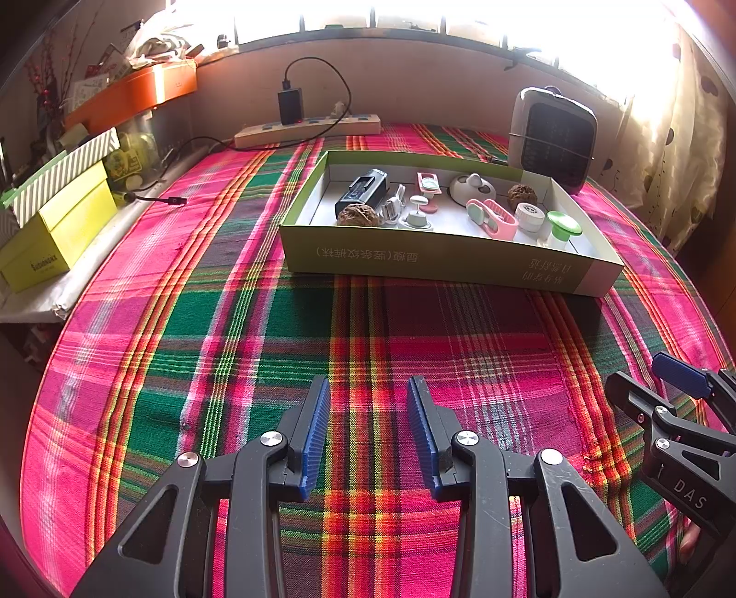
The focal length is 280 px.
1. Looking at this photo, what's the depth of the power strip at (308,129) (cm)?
39.3 cm
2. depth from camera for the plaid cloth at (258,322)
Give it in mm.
154 mm
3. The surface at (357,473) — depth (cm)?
10.3 cm
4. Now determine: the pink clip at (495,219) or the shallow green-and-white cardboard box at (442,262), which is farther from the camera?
the pink clip
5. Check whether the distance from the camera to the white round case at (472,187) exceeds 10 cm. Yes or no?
yes
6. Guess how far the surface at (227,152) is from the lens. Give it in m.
0.396 m
